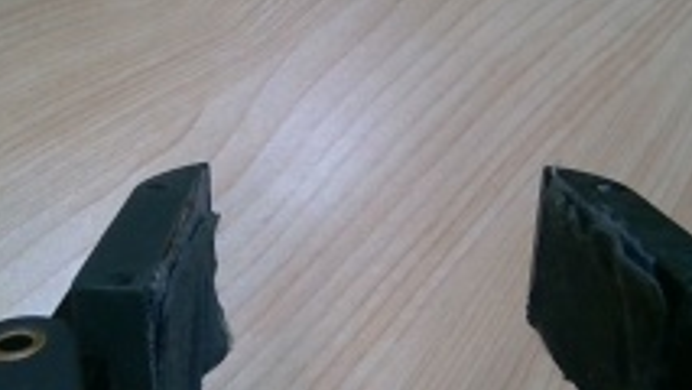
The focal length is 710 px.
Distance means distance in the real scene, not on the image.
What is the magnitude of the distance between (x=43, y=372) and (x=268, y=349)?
4.04 inches

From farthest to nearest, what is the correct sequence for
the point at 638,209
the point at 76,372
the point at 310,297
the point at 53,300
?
1. the point at 310,297
2. the point at 53,300
3. the point at 638,209
4. the point at 76,372

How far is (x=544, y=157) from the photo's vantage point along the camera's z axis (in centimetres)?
22.4

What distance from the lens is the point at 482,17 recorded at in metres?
0.25

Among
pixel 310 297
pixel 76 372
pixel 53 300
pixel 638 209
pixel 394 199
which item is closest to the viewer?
pixel 76 372

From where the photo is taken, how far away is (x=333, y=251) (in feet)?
0.60

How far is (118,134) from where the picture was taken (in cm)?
18.0

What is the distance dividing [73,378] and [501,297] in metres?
0.15

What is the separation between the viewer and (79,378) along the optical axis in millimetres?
64

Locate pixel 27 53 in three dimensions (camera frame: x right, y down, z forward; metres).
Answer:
(-0.085, -0.038, 0.183)

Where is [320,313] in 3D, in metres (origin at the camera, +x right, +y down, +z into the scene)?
(-0.007, 0.029, 0.173)

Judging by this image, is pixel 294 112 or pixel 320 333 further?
pixel 294 112

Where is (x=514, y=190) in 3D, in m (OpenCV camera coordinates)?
(0.050, -0.001, 0.214)

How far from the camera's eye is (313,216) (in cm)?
18.7

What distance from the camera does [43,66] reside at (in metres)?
0.18

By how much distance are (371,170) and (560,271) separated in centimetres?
10.6

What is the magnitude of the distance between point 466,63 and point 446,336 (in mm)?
97

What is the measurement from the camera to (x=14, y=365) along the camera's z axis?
0.07 metres

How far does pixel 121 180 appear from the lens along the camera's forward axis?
0.570 feet

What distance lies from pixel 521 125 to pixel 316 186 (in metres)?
0.08

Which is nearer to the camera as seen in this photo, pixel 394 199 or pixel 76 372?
pixel 76 372

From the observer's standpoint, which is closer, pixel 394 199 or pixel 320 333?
pixel 320 333

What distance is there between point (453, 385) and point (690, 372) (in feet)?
0.34
